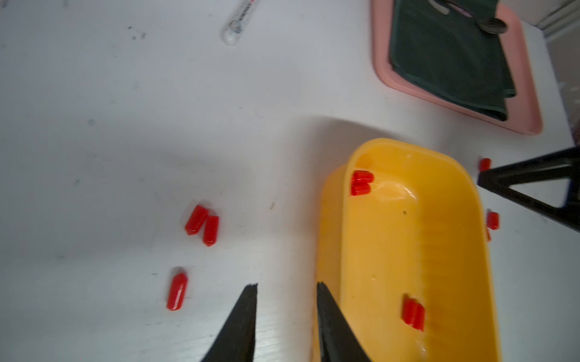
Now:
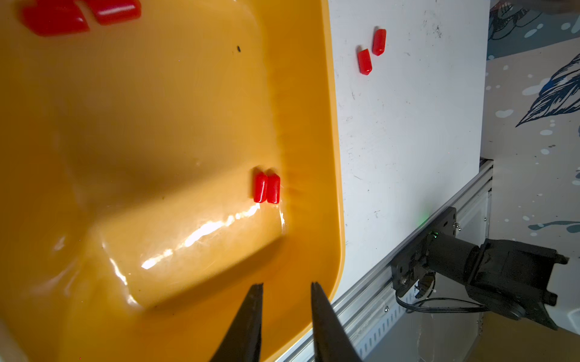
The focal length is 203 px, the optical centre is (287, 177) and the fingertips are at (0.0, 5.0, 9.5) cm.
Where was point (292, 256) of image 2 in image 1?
out of view
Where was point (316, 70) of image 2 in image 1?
[473, 242]
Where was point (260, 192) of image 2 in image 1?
[410, 315]
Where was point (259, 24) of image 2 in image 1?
[419, 202]
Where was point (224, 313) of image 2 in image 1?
out of view
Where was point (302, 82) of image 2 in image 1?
[457, 245]
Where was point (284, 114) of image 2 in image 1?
[433, 260]
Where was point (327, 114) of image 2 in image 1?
[484, 273]
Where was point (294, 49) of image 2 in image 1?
[451, 224]
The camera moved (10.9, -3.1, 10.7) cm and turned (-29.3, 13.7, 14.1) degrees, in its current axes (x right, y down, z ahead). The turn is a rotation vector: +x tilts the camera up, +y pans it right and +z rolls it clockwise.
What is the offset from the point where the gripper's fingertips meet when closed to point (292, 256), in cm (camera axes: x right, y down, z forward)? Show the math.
Same point in image 1: out of view, so can't triangulate
Depth by eye ≈ 18.5 cm
Right of the camera ≈ 0.4 cm
Down from the camera ≈ 6.8 cm
Offset = (right, down, depth) - fingertips = (0.4, 6.8, 18.5) - (0.0, 5.0, 9.5) = (0.4, 1.8, 9.0) cm
Between the fingers? no
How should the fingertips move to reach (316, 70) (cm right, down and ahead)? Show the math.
Same point in image 1: (473, 242)
Lens distortion: small
With the camera's turn undone = (473, 242) rotated by (29.3, -13.7, -14.1) degrees = (398, 99)
Parallax in x = 398 - 316 = 82 px
Pixels from centre = 398 - 287 = 111 px
Depth = (focal length * move right - pixels from centre * move ahead) / parallax = (203 * 10.9 - 111 * 10.7) / 82 = (2212.7 - 1187.7) / 82 = 1025 / 82 = 12.5 cm
Right of the camera ≈ 1.8 cm
Down from the camera ≈ -6.2 cm
Offset = (right, down, depth) - fingertips = (1.8, -6.2, 12.5) - (0.0, 5.0, 9.5) = (1.8, -11.2, 3.0) cm
Between the fingers? no
